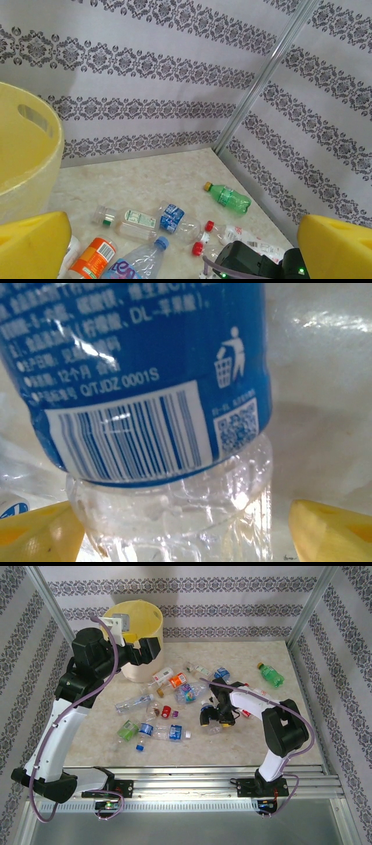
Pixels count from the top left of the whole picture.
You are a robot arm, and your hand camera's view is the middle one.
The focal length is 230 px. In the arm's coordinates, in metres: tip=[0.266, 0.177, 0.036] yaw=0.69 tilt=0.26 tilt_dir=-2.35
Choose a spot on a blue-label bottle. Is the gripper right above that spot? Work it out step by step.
Blue-label bottle: at (144, 388)
Spot straight below the gripper: (187, 511)
Offset right in the image ≈ -0.004 m
Offset up in the image ≈ 0.058 m
Image right, in the arm's axes = (cos(yaw), sin(yaw)) = (cos(0.69), sin(0.69)) = (0.771, 0.637)
Image up, in the arm's axes = (-sin(yaw), cos(yaw)) = (-0.637, 0.771)
Move = offset right × image right + offset up × image up = -0.004 × (0.771, 0.637) + 0.058 × (-0.637, 0.771) = (-0.040, 0.042) m
New position = tip + move = (0.266, 0.177) + (-0.040, 0.042) = (0.226, 0.219) m
Distance to move = √((-0.040)² + 0.042²) = 0.058 m
Lined up (within 0.02 m)? 0.058 ≥ 0.02, so no
